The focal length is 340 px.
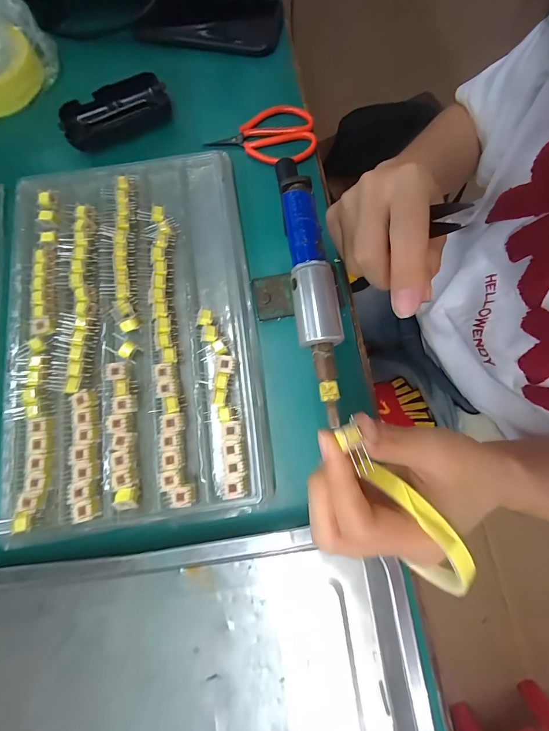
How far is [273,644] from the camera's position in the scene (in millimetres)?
277

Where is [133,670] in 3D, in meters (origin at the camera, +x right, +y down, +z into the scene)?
(-0.101, 0.215, 0.283)

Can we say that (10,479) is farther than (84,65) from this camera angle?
No

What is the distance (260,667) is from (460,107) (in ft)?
1.71

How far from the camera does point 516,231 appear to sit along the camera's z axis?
0.29 metres

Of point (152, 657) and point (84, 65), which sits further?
point (84, 65)

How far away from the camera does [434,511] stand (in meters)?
0.18

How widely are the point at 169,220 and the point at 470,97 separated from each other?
0.33 meters

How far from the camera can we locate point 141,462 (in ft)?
0.97

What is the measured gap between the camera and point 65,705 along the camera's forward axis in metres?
0.28

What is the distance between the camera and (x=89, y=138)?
31.9 centimetres

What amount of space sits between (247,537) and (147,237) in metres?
0.26

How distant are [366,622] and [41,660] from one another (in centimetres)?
24.1

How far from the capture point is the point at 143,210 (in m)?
0.31

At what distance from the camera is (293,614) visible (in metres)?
0.27

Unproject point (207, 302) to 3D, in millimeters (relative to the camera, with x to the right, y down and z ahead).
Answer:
(-61, -63, 306)

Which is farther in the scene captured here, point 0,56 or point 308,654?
point 0,56

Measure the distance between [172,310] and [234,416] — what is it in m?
0.10

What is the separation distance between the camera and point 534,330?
0.925 ft

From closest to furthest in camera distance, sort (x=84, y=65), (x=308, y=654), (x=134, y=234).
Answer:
(x=308, y=654) < (x=134, y=234) < (x=84, y=65)

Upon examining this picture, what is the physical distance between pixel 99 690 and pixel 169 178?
42.0 centimetres

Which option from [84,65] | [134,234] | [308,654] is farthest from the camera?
[84,65]

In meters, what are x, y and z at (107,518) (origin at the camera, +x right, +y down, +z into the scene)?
(-0.126, 0.111, 0.279)
